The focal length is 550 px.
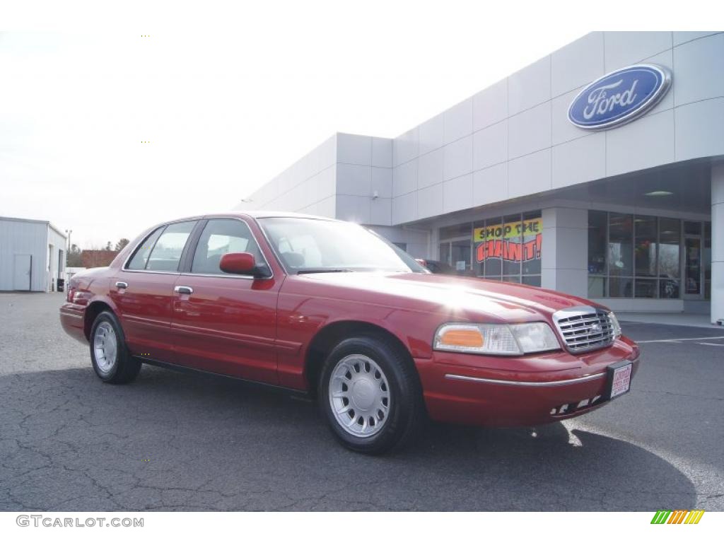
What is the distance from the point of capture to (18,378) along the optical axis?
539cm

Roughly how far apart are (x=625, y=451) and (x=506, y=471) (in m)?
0.93

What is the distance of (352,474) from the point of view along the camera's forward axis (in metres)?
3.00

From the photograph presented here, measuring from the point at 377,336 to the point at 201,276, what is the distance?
1768 millimetres

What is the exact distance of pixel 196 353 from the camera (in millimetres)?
4234

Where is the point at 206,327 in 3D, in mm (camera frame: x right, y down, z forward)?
(-1168, 423, 4129)

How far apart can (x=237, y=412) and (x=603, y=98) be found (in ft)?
38.5

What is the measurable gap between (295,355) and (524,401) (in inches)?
57.9

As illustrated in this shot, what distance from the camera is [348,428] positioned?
3.37m

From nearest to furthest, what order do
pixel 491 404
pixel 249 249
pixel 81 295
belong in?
pixel 491 404 → pixel 249 249 → pixel 81 295

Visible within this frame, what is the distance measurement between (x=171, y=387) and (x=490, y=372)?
343 centimetres

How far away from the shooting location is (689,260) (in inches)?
727

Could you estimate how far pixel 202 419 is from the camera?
13.3ft

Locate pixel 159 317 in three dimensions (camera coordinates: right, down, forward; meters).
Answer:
(-1.69, 0.39, 4.57)

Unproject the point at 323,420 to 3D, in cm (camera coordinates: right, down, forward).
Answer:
(-28, 107, 396)

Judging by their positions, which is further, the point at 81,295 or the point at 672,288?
the point at 672,288

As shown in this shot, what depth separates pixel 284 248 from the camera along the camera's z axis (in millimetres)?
4090

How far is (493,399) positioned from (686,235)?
1880 cm

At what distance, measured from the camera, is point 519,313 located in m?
3.03

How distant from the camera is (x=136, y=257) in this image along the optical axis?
525 cm

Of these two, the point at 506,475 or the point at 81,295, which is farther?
the point at 81,295

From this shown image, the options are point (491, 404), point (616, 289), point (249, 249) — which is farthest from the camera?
point (616, 289)

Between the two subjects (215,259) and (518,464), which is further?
(215,259)
